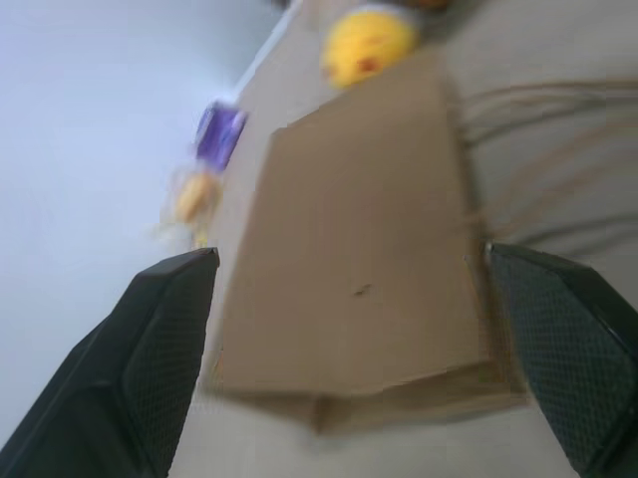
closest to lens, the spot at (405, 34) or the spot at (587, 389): the spot at (587, 389)
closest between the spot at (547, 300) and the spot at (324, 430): the spot at (547, 300)
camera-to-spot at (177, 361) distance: 7.4 centimetres
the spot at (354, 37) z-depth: 28.8 centimetres
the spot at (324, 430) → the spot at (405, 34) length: 27.7 centimetres
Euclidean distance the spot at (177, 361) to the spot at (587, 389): 7.3 centimetres
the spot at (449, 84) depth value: 25.1 centimetres
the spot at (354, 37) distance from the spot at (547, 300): 26.6 centimetres
